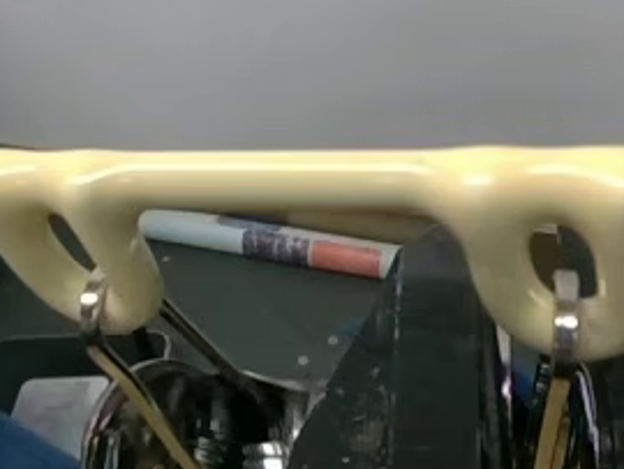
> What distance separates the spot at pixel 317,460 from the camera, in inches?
~2.6 in.
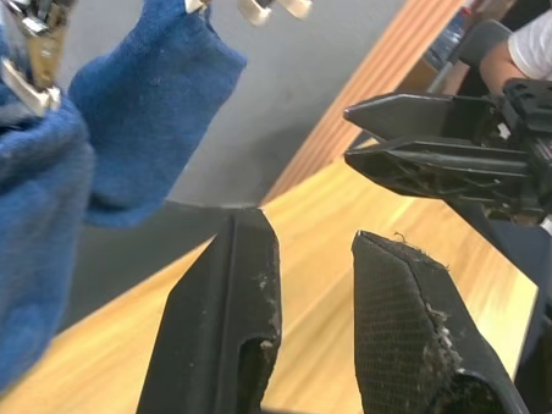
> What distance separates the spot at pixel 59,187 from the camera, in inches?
~7.3 in.
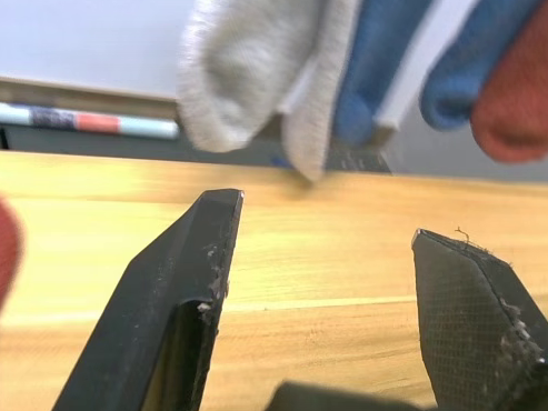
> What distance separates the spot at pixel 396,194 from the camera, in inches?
~13.0 in.
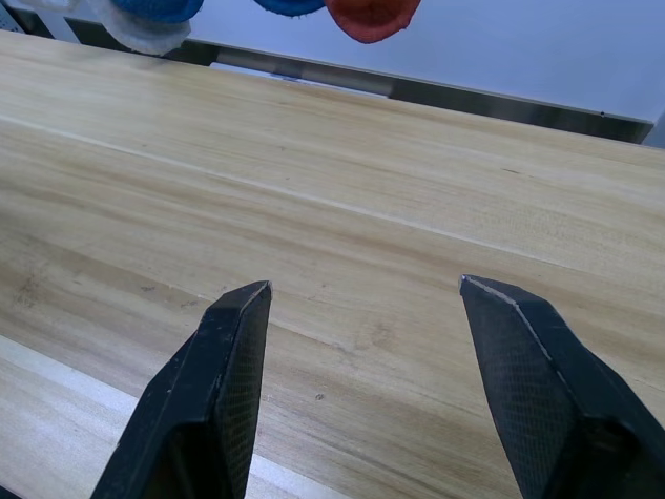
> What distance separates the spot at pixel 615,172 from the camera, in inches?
~10.3 in.
